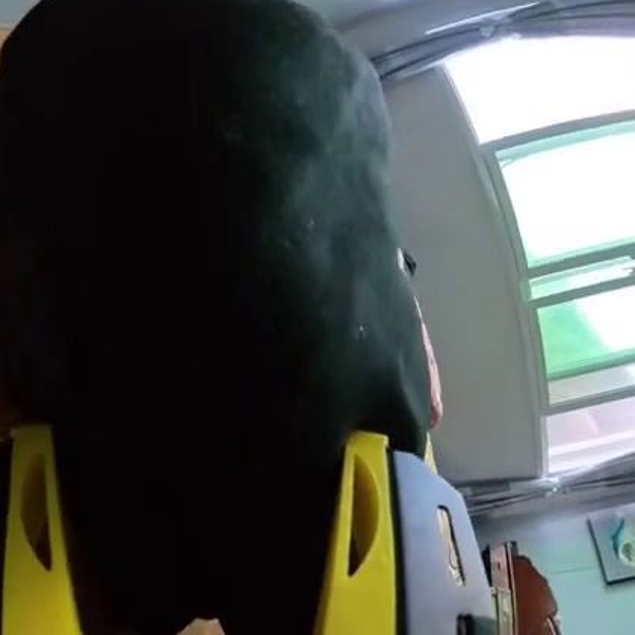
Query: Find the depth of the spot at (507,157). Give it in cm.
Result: 238
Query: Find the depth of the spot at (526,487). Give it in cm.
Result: 278
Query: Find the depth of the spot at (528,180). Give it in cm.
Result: 241
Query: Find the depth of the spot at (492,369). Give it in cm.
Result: 264
